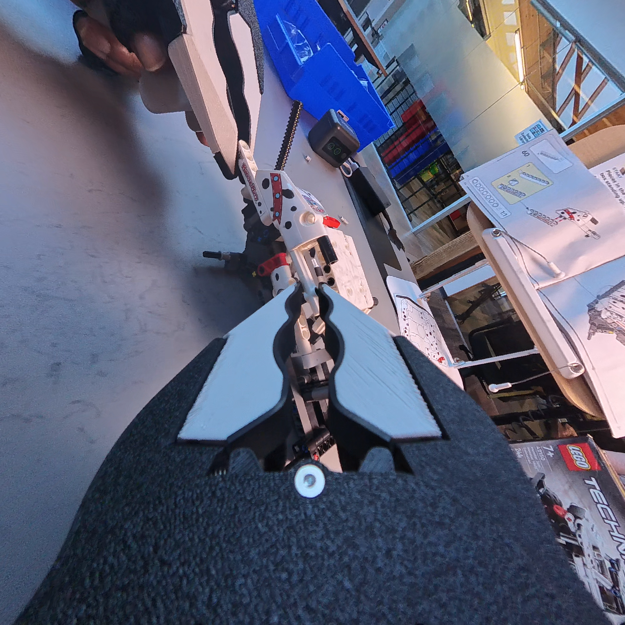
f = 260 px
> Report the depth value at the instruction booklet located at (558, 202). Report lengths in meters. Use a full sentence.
From the lens, the instruction booklet located at (558, 202) is about 0.339 metres away.
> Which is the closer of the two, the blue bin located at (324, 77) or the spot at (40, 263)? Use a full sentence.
In the depth comparison of the blue bin located at (324, 77) and the spot at (40, 263), the closer one is the spot at (40, 263).
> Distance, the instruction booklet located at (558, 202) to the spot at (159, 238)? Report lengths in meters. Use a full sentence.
Measured point to point, the instruction booklet located at (558, 202) and the spot at (159, 238) are 0.461 metres apart.
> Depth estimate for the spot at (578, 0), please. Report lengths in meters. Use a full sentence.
The camera is separated from the spot at (578, 0) by 2.842 metres.
